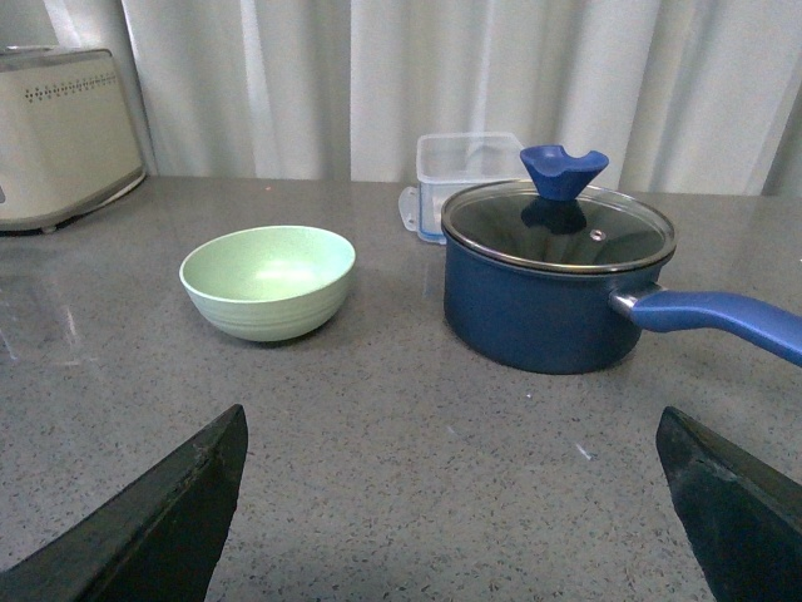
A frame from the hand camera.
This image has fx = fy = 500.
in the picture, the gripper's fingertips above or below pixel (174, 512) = above
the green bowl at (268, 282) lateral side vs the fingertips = left
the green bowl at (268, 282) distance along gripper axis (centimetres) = 32.2
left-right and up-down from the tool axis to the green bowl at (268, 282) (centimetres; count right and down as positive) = -12.8, 13.6
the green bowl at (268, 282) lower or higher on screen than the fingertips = higher
